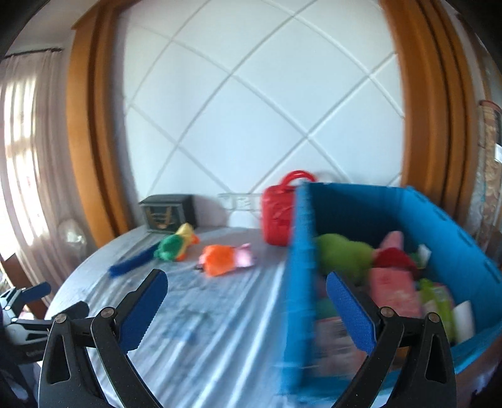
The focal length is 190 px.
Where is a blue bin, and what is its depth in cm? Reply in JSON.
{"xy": [361, 213], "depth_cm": 56.2}
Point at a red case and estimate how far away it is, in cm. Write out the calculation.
Location: (278, 199)
Endpoints: (266, 241), (296, 170)
Size in the image = √((296 - 266)² + (241 - 170)²) = 77 px
Actual size ≈ 30.4 cm
Distance from the camera = focal length × actual size / size in the image = 190 × 30.4 / 77 = 75.0 cm
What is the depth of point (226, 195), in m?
0.900
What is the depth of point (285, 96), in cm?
66.8
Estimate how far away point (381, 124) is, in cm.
61.0
